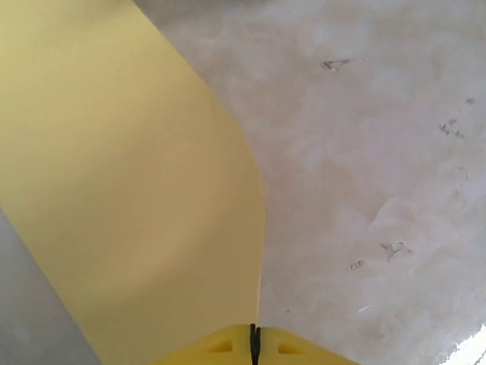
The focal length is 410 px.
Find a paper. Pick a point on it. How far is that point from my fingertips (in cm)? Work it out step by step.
Where the fingertips would meet: pixel (256, 349), depth ≈ 9.4 cm
Paper: pixel (115, 162), depth ≈ 15.8 cm
Ahead = object depth - fingertip depth = 15.8 - 9.4 = 6.4 cm
Right of the fingertips ≈ -5.4 cm
Down from the fingertips ≈ -4.9 cm
Distance = sqrt(ahead^2 + right^2 + down^2) = sqrt(6.4^2 + (-5.4)^2 + (-4.9)^2) = 9.7 cm
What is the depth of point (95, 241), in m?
0.155
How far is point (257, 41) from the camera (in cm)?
18.0
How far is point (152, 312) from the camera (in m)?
0.148
